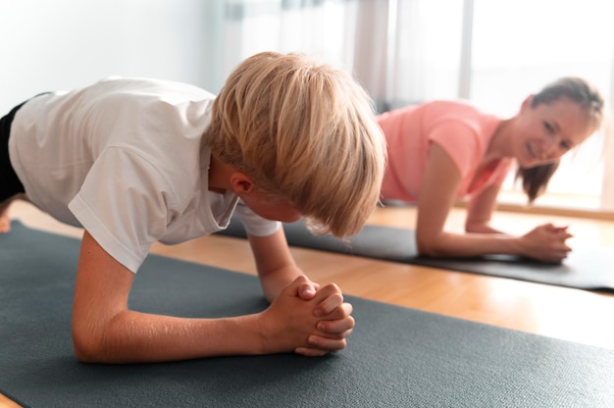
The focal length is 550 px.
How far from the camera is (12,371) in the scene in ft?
2.52

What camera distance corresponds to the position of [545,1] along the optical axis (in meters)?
2.82

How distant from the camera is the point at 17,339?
883mm

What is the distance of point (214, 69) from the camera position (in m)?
3.86

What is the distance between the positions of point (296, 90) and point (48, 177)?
1.76 ft

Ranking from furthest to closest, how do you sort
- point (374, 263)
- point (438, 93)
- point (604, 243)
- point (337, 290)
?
point (438, 93) → point (604, 243) → point (374, 263) → point (337, 290)

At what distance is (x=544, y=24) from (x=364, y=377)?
2647 mm

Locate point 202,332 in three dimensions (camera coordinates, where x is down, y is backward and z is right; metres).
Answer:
(0.19, -0.80, -0.15)

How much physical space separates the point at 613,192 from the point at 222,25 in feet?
8.71

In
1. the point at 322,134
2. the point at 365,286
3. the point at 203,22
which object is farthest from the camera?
the point at 203,22

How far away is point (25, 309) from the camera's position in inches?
40.6

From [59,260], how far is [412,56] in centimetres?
217

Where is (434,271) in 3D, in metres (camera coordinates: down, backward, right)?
(0.17, -1.43, 0.33)

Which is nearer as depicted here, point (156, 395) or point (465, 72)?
point (156, 395)

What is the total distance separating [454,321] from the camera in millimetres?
1020

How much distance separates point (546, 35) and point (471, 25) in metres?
0.39

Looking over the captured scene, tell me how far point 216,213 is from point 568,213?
2.31 meters

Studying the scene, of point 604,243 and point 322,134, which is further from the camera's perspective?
point 604,243

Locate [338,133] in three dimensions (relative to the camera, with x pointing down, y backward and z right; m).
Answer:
(-0.09, -0.70, 0.04)

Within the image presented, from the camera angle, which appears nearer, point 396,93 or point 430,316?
point 430,316

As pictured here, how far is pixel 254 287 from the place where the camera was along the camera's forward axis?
1.21 metres

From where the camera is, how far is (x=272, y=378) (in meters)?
0.76

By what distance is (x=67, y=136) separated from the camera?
953 millimetres
